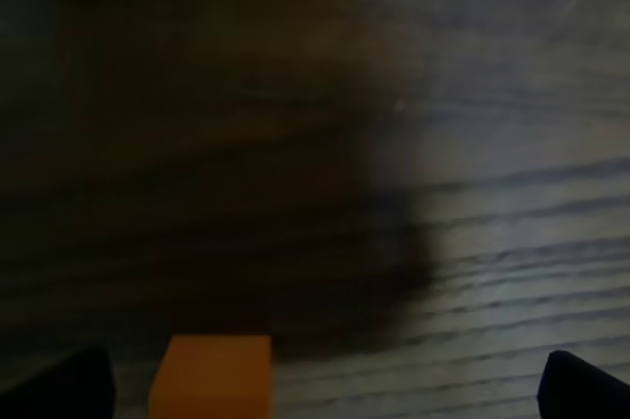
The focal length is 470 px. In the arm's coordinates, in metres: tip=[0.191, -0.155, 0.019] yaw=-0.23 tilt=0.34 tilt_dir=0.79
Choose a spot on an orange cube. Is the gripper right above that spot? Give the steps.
Orange cube: at (211, 393)
Going straight down, the gripper lands at: (308, 320)
Error right in the picture ≈ -0.023 m
Error up in the picture ≈ -0.004 m
Picture right, in the arm's axes = (cos(yaw), sin(yaw)) = (cos(-0.23), sin(-0.23)) = (0.974, -0.228)
Picture up, in the arm's axes = (-sin(yaw), cos(yaw)) = (0.228, 0.974)
Move = error right × picture right + error up × picture up = -0.023 × (0.974, -0.228) + (-0.004) × (0.228, 0.974) = (-0.023, 0.001) m
New position = tip + move = (0.191, -0.155) + (-0.023, 0.001) = (0.168, -0.154) m
Distance to move = √((-0.023)² + 0.001²) = 0.023 m
Lined up (within 0.02 m)? 0.023 ≥ 0.02, so no
